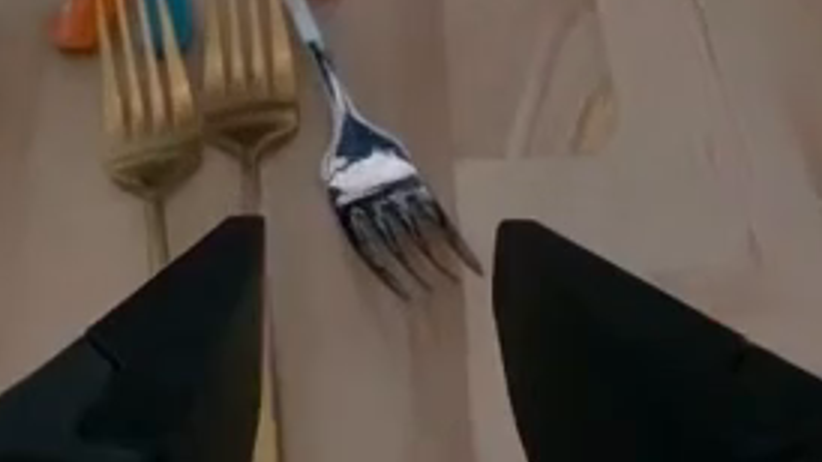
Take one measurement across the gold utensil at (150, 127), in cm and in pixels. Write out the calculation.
True size ~ 2.9 cm
Edge pixels: (102, 129), (200, 125)
Size in the image = sqrt((200 - 102)**2 + (129 - 125)**2) = 98 px
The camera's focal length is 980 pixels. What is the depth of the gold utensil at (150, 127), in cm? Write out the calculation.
Distance = focal length * true size / size in the image = 980 * 2.9 / 98 = 29.0 cm
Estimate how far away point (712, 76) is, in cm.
27.4
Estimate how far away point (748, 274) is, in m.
0.24
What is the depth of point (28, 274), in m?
0.25
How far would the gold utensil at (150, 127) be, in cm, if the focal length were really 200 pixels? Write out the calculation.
Distance = focal length * true size / size in the image = 200 * 2.9 / 98 = 5.9 cm
